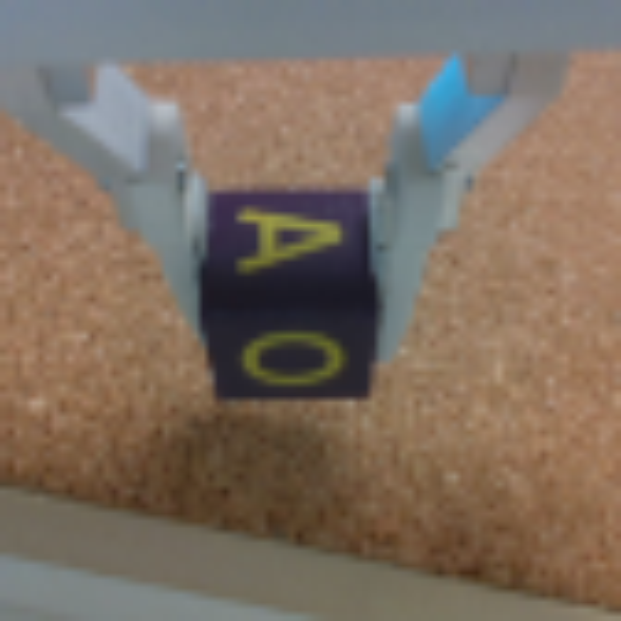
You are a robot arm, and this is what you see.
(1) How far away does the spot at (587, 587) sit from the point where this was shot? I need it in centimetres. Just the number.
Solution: 19.9
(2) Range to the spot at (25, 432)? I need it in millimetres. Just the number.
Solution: 198
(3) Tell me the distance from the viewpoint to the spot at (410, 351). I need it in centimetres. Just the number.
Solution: 24.2
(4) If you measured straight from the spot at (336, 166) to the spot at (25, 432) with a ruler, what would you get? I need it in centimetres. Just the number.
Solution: 15.6
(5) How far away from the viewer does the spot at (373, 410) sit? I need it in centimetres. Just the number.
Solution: 22.4
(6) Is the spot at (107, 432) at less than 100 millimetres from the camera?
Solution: no
